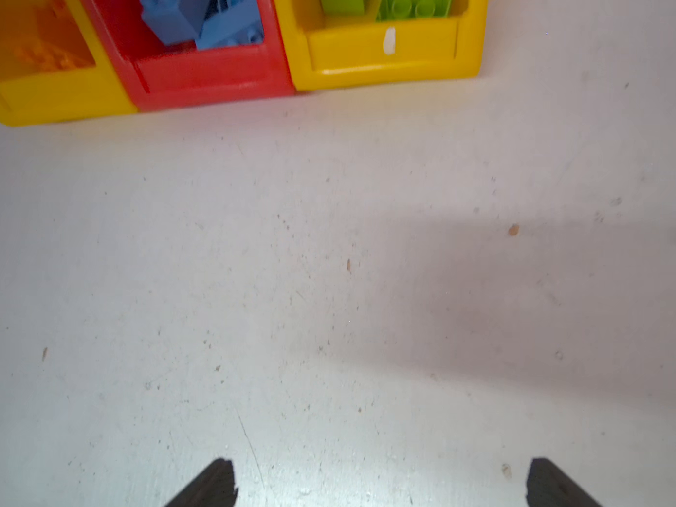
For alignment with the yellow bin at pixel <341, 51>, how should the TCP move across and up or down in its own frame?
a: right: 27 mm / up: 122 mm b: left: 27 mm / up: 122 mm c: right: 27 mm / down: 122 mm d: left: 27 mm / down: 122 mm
b
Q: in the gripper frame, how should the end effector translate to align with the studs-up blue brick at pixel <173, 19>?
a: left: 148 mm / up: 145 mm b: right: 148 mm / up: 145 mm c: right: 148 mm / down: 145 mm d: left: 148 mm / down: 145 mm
a
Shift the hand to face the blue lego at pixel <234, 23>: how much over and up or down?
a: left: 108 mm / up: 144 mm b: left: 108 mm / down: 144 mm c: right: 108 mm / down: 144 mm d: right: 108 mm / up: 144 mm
a
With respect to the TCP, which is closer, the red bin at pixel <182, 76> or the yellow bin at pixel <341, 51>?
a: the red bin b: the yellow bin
b
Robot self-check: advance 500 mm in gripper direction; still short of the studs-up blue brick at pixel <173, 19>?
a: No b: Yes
a
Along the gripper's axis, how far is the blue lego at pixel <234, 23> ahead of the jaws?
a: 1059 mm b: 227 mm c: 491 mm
b
